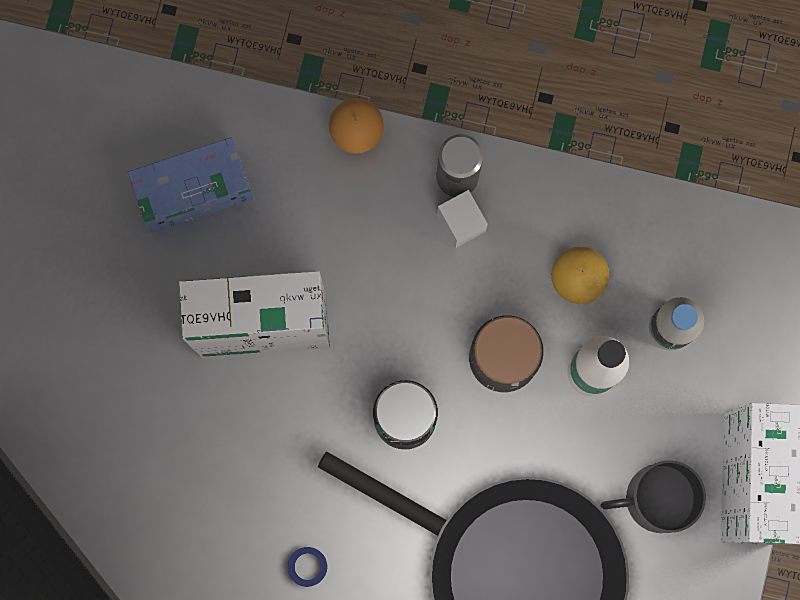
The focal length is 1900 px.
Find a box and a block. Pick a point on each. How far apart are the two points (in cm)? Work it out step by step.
Box: at (254, 314), depth ≈ 214.3 cm
Block: at (462, 219), depth ≈ 231.4 cm
Offset in the image plane ≈ 26.7 cm
Depth offset = 231.4 - 214.3 = 17.1 cm
Straight-line distance = √(offset in the image plane² + depth offset²) = √(26.7² + 17.1²) = 31.7 cm
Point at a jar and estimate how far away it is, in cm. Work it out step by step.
Location: (506, 353)
Edges: (478, 380), (532, 327)
Apparent size = √((532 - 478)² + (380 - 327)²) = 76 px
Physical size ≈ 9.2 cm
Depth = focal length × physical size / apparent size = 1900 × 9.2 / 76 = 230.0 cm
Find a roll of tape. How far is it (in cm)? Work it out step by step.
Location: (292, 566)
Edges: (287, 567), (326, 567)
Apparent size = 326 - 287 = 39 px
Physical size ≈ 4.7 cm
Depth = focal length × physical size / apparent size = 1900 × 4.7 / 39 = 229.0 cm
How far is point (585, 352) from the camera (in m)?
2.200
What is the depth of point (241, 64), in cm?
322.8
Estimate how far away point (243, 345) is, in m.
2.255
